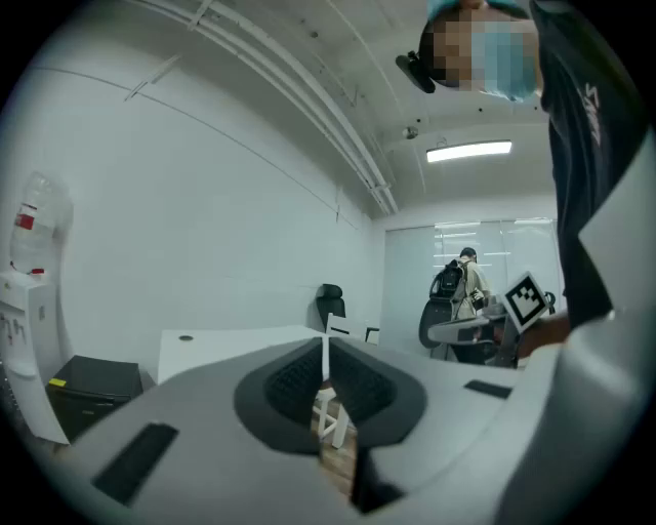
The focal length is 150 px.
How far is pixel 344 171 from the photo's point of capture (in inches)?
95.59

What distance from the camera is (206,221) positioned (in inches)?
34.22

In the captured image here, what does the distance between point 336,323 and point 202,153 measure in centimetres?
169.9

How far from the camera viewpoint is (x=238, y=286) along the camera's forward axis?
3.432 feet

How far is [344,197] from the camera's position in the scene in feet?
7.786

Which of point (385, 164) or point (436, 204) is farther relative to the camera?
point (436, 204)

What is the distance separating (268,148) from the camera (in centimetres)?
124.4

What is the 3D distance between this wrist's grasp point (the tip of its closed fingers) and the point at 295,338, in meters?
0.845

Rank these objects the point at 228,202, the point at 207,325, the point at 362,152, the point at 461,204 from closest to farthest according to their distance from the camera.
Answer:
the point at 207,325
the point at 228,202
the point at 362,152
the point at 461,204

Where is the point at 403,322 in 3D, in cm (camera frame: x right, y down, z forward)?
(138.2, 108.6, 253.0)

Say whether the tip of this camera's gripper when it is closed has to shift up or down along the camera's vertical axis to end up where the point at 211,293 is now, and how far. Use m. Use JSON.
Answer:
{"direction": "down", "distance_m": 0.156}

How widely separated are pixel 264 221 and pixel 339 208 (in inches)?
51.31

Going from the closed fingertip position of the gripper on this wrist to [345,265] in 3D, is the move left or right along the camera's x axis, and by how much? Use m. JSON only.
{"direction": "right", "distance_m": 0.277}

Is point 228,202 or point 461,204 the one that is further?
point 461,204

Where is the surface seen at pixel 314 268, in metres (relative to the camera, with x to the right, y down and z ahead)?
(-0.145, 0.062, 1.733)

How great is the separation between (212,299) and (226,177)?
0.897 m

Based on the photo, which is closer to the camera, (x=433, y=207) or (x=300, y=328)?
(x=300, y=328)

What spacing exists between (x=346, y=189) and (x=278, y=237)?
5.527 ft

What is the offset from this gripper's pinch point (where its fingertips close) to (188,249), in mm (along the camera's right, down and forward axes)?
(-881, -135, 668)

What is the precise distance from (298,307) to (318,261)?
56.5 cm

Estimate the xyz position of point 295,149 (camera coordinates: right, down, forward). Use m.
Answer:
(-0.361, -1.314, 1.532)

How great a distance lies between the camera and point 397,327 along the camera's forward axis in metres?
2.569

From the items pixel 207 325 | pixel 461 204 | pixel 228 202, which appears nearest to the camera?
pixel 207 325

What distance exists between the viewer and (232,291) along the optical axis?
3.296ft

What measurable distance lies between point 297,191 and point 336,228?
790 millimetres

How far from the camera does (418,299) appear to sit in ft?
8.102

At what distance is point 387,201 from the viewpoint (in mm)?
2836
